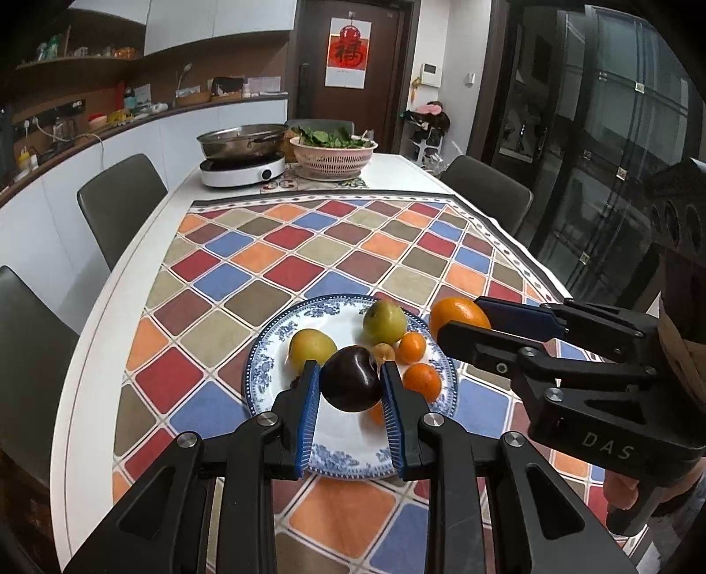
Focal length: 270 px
Compute the depth of pixel (412,265) in camera coordinates. In cm, please.
43.0 cm.
What distance separates pixel (118,303) from the camera in cm?
30.5 cm.
If I'm looking through this camera, how far away is pixel (493,161) in cm?
158.8 cm.
Compared with pixel (207,430), is pixel (210,306) closer to the camera? True or false?
False.
I need the actual distance from pixel (493,161) to pixel (551,384), not the on-screen one. In cm, please.
207.8 cm.
How far back from the lens is pixel (550,164) in cm?
108.2 cm.
Between pixel (550,164) and pixel (118,303), how far is it in cm?
185.0 cm.
What's the range from the camera to pixel (551,384) in cm?
7.1 cm.
